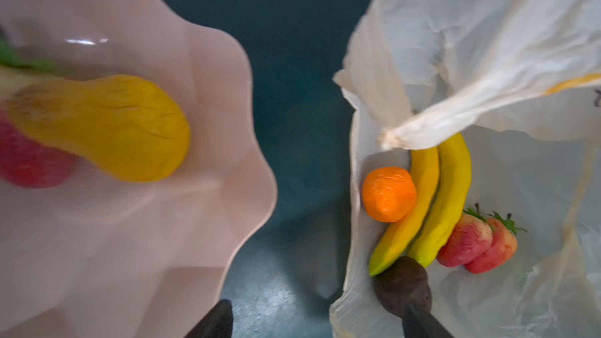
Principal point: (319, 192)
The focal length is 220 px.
Q1. Tell me the x, y, z offset in inches from the gripper's fingertips to the speckled yellow-orange pear, along camera axes x right, y down, z forward.
A1. (-4.5, -3.5, 1.3)

